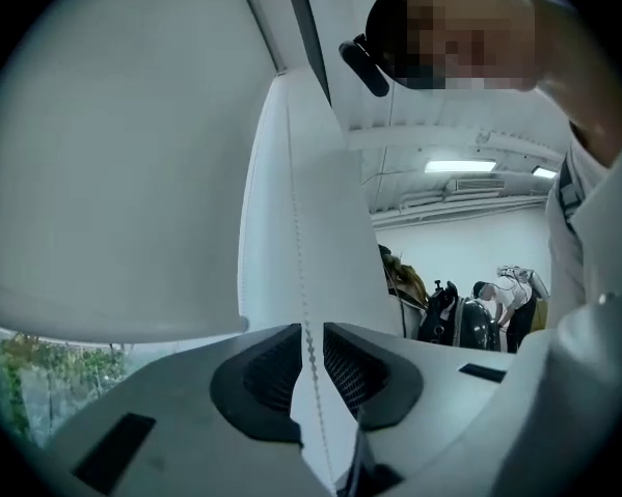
How do the spot at (x=399, y=227) and the spot at (x=373, y=170) compare, which is closer to the camera? Answer: The spot at (x=373, y=170)
How far apart are the spot at (x=444, y=237) and the spot at (x=418, y=194) in real space, point to point? In cm, please. Answer: 93 centimeters
Estimate the camera's range to the spot at (x=418, y=194). In cm, please. Answer: 220 centimeters
